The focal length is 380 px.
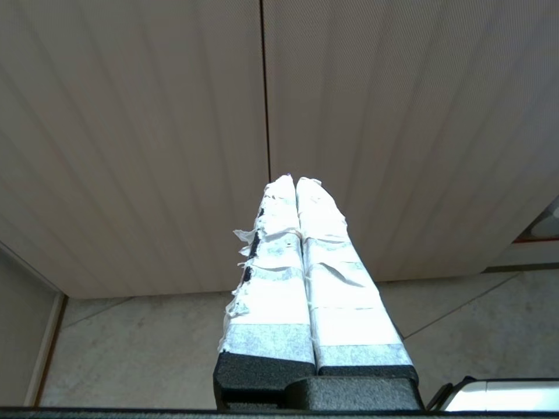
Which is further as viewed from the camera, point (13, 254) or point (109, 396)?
point (109, 396)

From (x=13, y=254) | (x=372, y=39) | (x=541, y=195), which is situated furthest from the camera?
(x=13, y=254)

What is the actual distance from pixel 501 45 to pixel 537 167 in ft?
0.726

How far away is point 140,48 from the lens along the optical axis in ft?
1.067

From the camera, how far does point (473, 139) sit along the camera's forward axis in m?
0.451

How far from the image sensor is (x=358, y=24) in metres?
0.324

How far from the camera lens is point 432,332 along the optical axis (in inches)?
30.20

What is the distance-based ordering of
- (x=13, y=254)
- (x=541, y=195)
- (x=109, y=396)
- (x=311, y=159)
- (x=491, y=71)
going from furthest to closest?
(x=109, y=396) > (x=13, y=254) > (x=541, y=195) > (x=311, y=159) > (x=491, y=71)

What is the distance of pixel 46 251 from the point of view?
608mm

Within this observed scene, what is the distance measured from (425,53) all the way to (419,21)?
0.113ft

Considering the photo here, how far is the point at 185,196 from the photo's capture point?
508 mm

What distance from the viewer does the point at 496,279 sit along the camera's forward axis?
82.8cm

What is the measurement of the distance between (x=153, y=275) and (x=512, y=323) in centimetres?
71.8

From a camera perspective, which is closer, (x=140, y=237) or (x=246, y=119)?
(x=246, y=119)

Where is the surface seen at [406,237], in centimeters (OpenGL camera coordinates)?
(21.1, -4.6, -63.8)

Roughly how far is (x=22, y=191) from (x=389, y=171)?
47.7cm

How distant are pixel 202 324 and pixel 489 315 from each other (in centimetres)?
59.1

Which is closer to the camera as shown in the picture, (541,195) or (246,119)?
(246,119)

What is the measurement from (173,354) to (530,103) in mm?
710

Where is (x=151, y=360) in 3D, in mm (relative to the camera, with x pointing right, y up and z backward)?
(-256, -302, -738)

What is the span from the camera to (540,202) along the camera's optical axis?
1.860 feet

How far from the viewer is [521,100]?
1.335 ft

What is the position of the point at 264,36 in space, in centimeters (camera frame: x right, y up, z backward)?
(-1.3, 14.9, -32.7)
